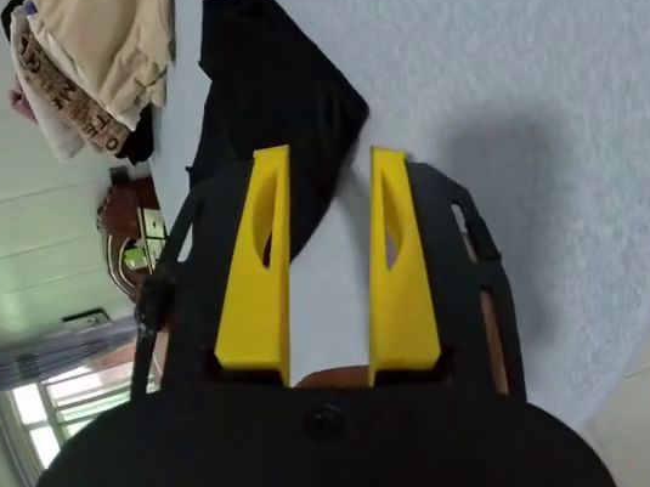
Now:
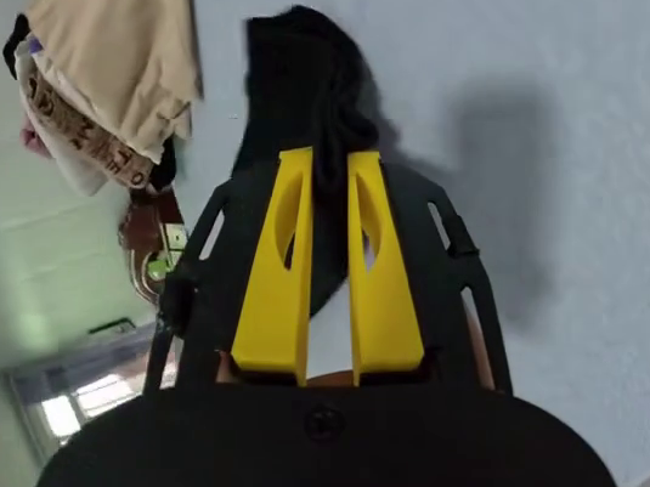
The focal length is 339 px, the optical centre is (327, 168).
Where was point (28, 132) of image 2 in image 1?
[15, 94]
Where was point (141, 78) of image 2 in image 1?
[122, 44]
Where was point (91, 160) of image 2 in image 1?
[71, 122]
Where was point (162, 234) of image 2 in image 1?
[139, 221]
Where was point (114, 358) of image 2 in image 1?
[86, 350]
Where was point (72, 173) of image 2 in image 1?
[52, 134]
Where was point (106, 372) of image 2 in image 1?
[77, 362]
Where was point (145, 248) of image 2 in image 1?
[122, 234]
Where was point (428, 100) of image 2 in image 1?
[323, 6]
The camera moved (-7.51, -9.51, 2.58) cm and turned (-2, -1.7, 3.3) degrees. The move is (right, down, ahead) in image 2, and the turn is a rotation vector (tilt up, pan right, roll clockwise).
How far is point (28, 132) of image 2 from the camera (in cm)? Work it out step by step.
Match in image 1: (15, 94)
Lens distortion: too large to triangulate
Estimated depth ≈ 77.6 cm
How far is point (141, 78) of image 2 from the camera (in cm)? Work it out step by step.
Match in image 1: (122, 44)
Lens distortion: too large to triangulate
Estimated depth ≈ 71.1 cm
